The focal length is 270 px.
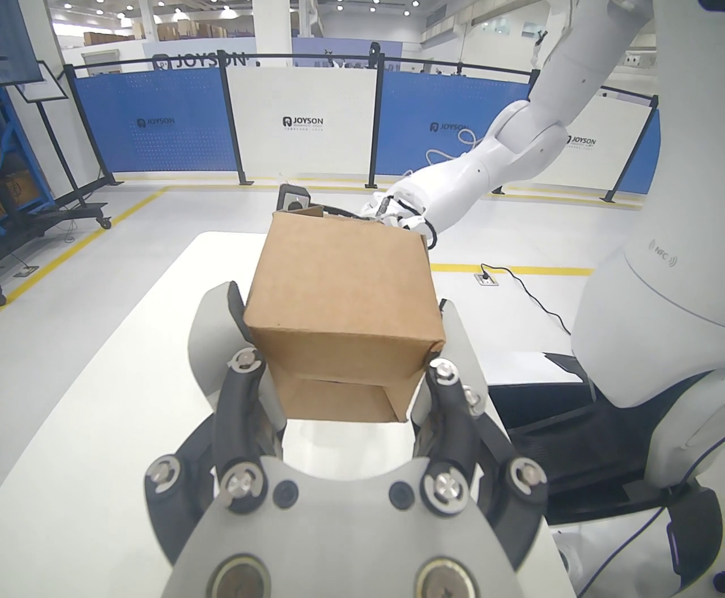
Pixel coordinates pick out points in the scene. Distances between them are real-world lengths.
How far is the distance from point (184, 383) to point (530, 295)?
1.837m

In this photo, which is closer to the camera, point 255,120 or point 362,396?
point 362,396

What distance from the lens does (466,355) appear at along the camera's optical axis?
0.097 m

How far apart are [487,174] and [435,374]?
435 millimetres

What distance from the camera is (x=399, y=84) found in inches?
96.66

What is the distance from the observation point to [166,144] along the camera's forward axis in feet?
9.034

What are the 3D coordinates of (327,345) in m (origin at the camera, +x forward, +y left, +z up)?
(0.095, 0.007, -0.015)

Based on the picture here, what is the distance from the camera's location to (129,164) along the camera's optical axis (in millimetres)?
2865

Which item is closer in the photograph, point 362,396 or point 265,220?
point 362,396

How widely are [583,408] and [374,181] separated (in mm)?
2974

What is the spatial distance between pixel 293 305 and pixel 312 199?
9.415 ft

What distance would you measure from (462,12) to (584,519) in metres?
5.131

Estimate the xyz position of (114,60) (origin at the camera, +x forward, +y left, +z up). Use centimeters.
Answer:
(241.9, 233.3, 244.8)

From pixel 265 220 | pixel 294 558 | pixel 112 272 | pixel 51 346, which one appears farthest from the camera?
pixel 265 220

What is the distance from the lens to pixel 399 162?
9.619 feet

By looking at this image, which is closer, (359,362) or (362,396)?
(359,362)

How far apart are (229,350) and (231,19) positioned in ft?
15.914

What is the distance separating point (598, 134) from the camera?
9.003ft

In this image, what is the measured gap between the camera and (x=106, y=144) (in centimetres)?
270.5

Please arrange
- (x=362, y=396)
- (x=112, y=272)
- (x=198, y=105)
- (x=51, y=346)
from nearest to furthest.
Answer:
(x=362, y=396), (x=51, y=346), (x=112, y=272), (x=198, y=105)

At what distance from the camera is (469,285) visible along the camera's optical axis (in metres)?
1.687

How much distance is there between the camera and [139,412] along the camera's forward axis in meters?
0.334

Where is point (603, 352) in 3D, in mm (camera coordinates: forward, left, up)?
(373, -373, -70)
